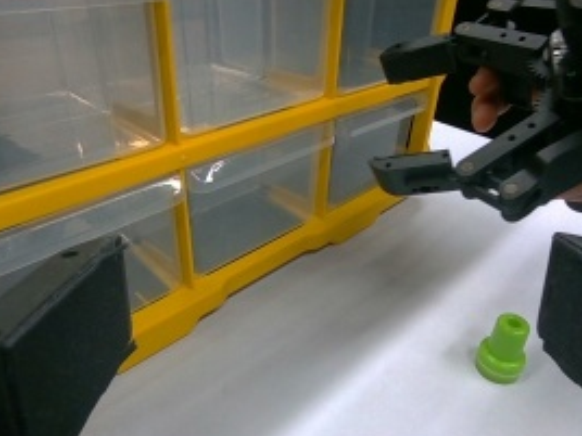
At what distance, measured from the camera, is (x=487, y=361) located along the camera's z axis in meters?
0.267

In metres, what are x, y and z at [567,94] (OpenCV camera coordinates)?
(0.117, -0.052, 0.196)

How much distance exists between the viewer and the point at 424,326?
0.307 meters

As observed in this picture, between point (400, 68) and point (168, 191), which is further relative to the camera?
point (400, 68)

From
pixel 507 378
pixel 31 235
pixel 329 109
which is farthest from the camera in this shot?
pixel 329 109

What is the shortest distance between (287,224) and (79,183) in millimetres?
164

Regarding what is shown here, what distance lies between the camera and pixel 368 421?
0.246 meters

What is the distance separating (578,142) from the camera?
191 millimetres

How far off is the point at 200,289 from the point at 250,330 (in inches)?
1.61

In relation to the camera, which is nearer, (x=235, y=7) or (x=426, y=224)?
(x=235, y=7)

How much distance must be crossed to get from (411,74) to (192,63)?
12.4 cm

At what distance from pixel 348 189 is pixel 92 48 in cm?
22.8

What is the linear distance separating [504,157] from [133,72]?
0.171 meters

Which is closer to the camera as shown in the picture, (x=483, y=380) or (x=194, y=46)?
(x=194, y=46)

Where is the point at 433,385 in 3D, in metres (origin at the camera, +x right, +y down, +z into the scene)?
(0.081, 0.096, 0.267)

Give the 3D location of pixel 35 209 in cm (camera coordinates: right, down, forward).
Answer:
(-10.7, -0.4, 19.8)

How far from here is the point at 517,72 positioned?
237 millimetres

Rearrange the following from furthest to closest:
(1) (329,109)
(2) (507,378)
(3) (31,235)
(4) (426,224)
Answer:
(4) (426,224), (1) (329,109), (2) (507,378), (3) (31,235)

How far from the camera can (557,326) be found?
90 mm

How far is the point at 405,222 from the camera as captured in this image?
41.7cm

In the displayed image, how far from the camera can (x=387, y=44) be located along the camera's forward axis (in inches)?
13.37

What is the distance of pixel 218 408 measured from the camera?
24.8cm

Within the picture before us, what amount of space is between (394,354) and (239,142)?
6.19 inches
